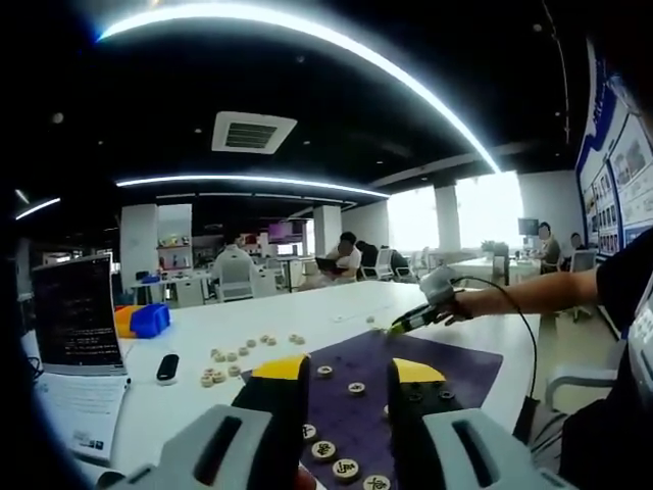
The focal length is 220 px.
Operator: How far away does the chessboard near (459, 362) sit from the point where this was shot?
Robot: 35 centimetres.
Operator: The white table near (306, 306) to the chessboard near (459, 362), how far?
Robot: 67 centimetres.
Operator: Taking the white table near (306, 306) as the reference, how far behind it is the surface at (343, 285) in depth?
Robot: 49 centimetres.
